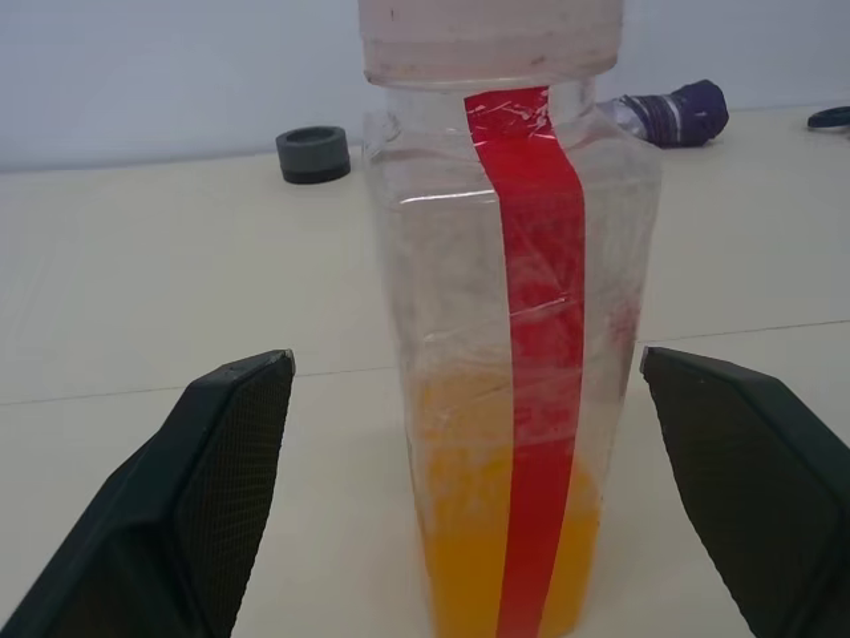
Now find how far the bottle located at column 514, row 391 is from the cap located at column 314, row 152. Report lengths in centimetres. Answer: 41.5cm
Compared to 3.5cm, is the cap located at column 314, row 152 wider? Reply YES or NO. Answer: YES
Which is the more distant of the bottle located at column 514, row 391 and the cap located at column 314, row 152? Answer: the cap
